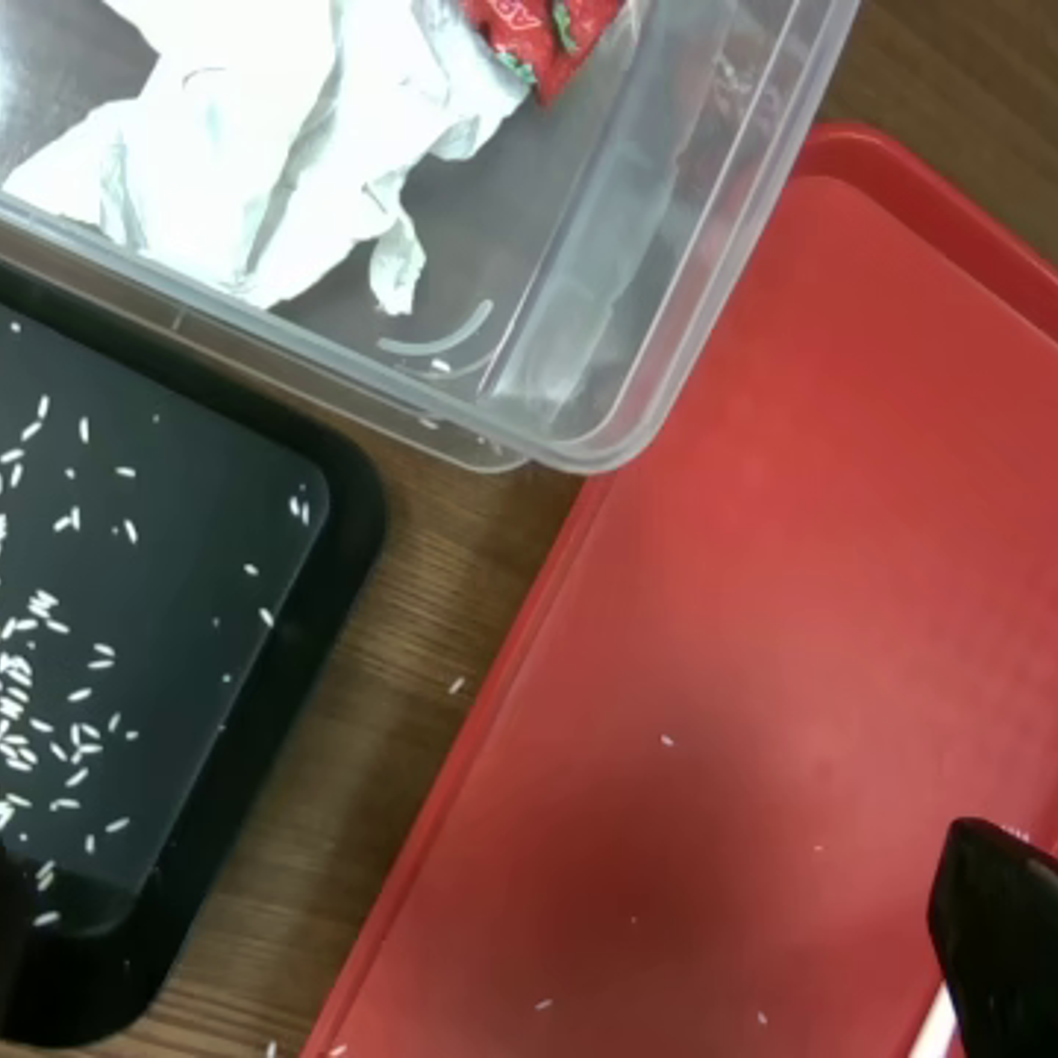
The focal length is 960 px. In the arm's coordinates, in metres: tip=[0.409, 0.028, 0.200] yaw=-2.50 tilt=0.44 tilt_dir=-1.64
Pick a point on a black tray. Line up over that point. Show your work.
Black tray: at (257, 495)
Where the gripper would land: (276, 559)
Error right in the picture ≈ -0.006 m
Error up in the picture ≈ 0.020 m
Picture right, in the arm's axes = (cos(yaw), sin(yaw)) = (cos(-2.50), sin(-2.50)) = (-0.801, -0.598)
Picture up, in the arm's axes = (-sin(yaw), cos(yaw)) = (0.598, -0.801)
Move = error right × picture right + error up × picture up = -0.006 × (-0.801, -0.598) + 0.020 × (0.598, -0.801) = (0.017, -0.012) m
Goal = tip + move = (0.409, 0.028) + (0.017, -0.012) = (0.426, 0.016) m
Distance to move = √(0.017² + (-0.012)²) = 0.021 m
Lined up to begin with (within 0.02 m)? 0.021 ≥ 0.02, so no
